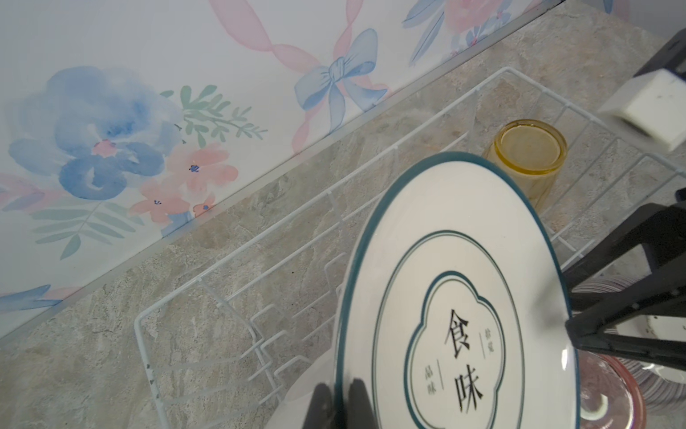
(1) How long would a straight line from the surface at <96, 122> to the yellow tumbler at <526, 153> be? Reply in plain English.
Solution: Looks like 431 mm.
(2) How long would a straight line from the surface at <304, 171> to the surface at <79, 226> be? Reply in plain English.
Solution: Looks like 295 mm.
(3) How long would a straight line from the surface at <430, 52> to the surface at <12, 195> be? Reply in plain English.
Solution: Looks like 593 mm.
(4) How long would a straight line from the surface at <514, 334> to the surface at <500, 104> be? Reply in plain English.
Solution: Looks like 397 mm.
